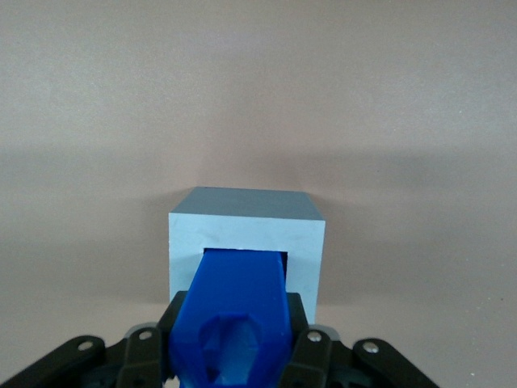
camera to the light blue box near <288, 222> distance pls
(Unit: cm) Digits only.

18.0

